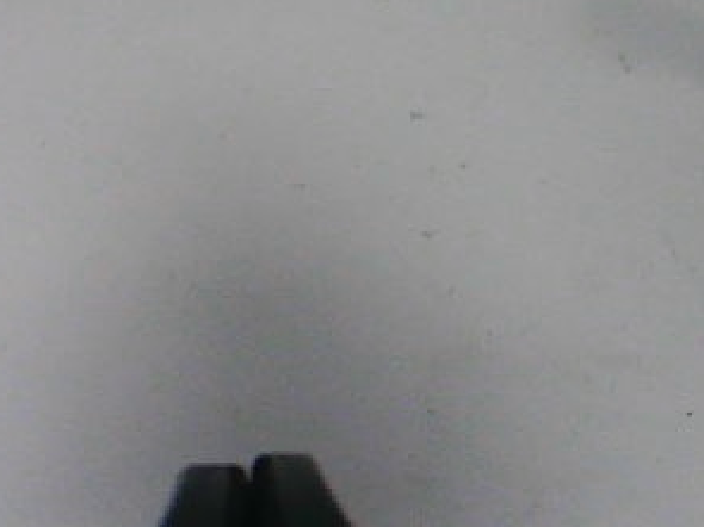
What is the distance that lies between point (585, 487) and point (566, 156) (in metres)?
0.113

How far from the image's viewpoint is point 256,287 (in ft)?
1.223

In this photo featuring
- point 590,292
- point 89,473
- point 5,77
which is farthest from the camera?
point 5,77

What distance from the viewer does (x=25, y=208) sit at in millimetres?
385

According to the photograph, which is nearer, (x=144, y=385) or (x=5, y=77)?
(x=144, y=385)

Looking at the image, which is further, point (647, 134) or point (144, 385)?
point (647, 134)

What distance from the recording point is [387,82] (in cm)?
41.0

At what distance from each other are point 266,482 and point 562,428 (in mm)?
265

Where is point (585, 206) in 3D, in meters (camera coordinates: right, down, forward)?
(0.077, -0.019, 0.391)

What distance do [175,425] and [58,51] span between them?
150mm

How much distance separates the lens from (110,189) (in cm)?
38.8

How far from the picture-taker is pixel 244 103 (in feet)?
1.326

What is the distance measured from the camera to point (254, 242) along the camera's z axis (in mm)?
380

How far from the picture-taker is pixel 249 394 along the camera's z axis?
14.04 inches

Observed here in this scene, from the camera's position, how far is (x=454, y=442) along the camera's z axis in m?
0.353

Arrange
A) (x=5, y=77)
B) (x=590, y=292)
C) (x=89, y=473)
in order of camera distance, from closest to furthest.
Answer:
(x=89, y=473) → (x=590, y=292) → (x=5, y=77)

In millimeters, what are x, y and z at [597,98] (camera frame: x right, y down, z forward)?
(85, -57, 410)

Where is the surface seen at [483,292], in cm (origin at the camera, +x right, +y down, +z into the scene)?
(4.1, 0.9, 37.6)

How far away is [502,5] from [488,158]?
0.065 metres

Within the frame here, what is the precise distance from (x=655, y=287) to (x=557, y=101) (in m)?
0.074

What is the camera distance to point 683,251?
386mm

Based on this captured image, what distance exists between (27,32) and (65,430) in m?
0.154

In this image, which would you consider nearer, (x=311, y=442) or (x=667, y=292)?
(x=311, y=442)
